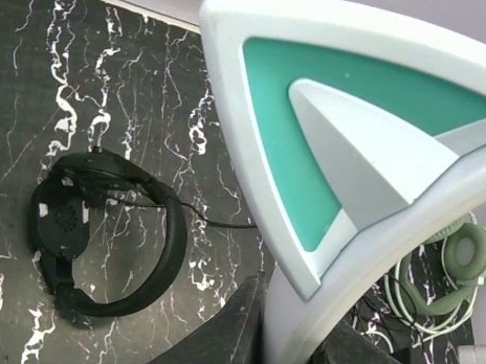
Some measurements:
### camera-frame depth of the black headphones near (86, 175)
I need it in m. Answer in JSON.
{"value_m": 0.48}

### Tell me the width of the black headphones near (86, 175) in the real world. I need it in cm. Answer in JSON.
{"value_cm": 16}

